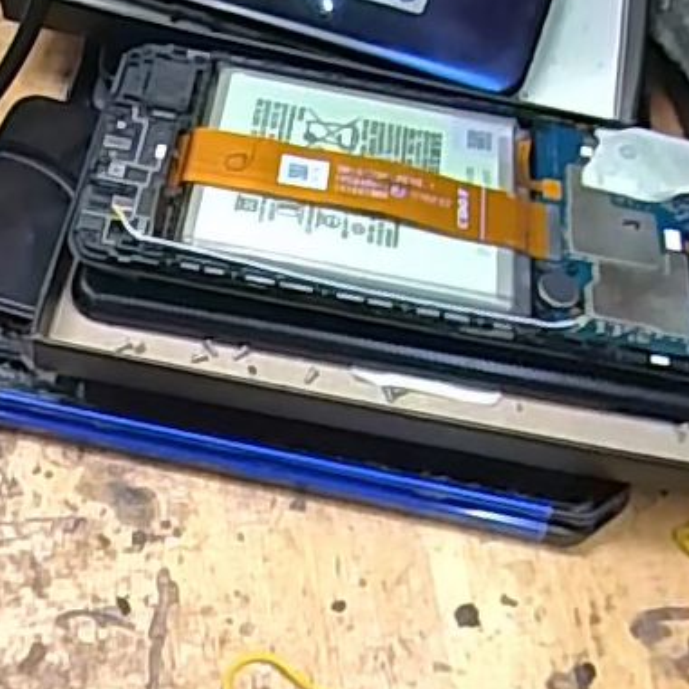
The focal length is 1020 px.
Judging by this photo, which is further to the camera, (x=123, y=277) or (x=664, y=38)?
(x=664, y=38)

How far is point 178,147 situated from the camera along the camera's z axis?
257 millimetres

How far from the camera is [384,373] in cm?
25.6

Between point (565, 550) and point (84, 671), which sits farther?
point (565, 550)

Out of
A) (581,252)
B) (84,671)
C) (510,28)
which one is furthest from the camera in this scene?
(510,28)

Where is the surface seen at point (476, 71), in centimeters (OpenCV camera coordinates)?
(3.7, -7.7, 28.9)

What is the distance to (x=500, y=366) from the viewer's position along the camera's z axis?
255mm

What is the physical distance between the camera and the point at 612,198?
0.270 m

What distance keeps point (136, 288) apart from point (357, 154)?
0.218ft

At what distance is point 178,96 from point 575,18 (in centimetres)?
13.5

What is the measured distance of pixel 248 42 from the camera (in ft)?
0.956

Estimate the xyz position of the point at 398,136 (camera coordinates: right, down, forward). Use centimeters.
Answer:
(1.4, -5.4, 26.7)

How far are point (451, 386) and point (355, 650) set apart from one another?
0.216 feet

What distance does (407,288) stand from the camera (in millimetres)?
246

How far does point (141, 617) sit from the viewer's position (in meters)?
0.243

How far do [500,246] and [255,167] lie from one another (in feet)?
0.207

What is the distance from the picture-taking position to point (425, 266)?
0.821ft

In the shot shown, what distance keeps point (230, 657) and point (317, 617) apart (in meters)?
0.022

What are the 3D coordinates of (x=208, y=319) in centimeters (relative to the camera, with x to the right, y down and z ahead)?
(-3.3, -0.6, 25.0)

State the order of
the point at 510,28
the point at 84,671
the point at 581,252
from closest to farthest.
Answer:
the point at 84,671, the point at 581,252, the point at 510,28

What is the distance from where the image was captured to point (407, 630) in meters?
0.251

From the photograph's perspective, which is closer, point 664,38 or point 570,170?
point 570,170
